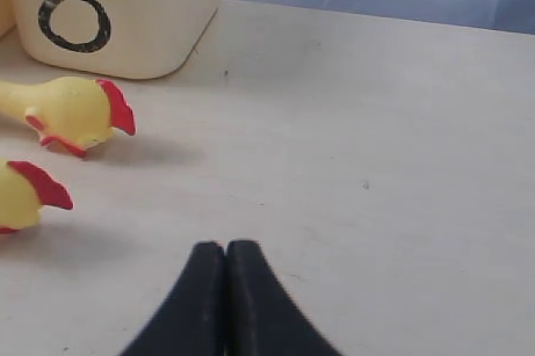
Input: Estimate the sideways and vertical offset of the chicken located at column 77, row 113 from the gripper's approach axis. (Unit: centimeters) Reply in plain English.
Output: Move 10.0 centimetres to the left and 5.5 centimetres down.
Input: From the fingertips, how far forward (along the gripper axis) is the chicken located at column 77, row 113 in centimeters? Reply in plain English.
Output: About 27.5 centimetres along the axis.
